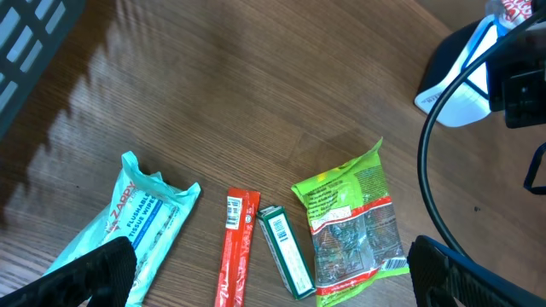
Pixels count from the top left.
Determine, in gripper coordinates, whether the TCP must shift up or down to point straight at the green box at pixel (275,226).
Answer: The gripper should go down.
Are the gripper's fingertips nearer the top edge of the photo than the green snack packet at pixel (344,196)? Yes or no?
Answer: No.
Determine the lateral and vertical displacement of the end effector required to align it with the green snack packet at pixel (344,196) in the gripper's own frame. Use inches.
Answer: Go 3.0 in right and 4.1 in down.
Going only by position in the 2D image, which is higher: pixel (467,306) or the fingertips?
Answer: The fingertips are higher in the 2D image.
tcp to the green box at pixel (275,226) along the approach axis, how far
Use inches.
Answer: Around 5.8 in forward.
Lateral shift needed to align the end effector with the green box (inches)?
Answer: That's 0.1 in right.
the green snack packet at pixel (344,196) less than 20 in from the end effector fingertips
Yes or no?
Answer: yes
